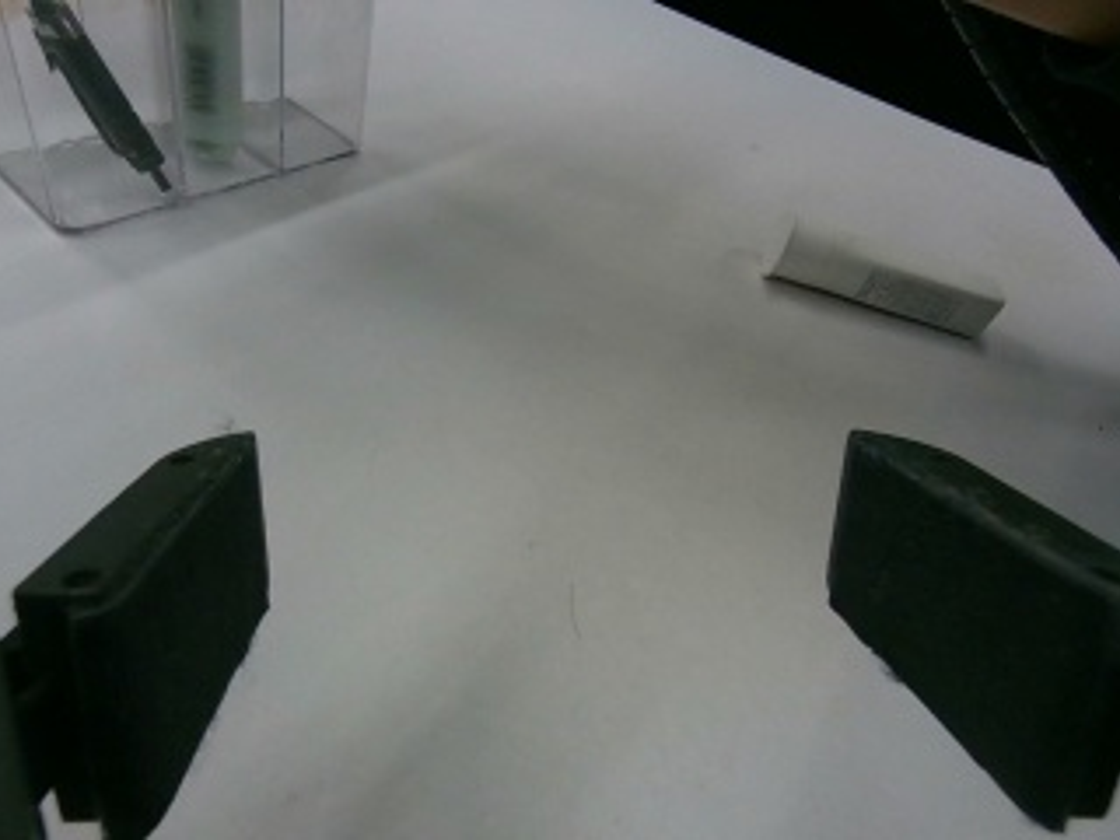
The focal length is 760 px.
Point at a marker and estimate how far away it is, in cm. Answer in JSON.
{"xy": [208, 82], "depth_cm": 24.7}
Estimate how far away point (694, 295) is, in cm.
29.0
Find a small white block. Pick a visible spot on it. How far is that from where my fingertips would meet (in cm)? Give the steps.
Where the fingertips would meet: pixel (554, 470), depth ≈ 11.4 cm
Small white block: pixel (887, 278), depth ≈ 29.3 cm
Ahead = object depth − fingertip depth = 29.3 − 11.4 = 17.9 cm
Right of the fingertips ≈ 14.5 cm
Down from the fingertips ≈ -6.3 cm
Distance = √(ahead² + right² + down²) = √(17.9² + 14.5² + (-6.3)²) = 23.9 cm
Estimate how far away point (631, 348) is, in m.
0.260
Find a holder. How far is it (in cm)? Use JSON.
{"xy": [306, 89], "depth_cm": 27.7}
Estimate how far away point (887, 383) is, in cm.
27.4
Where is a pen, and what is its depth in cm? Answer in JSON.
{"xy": [96, 82], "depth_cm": 22.1}
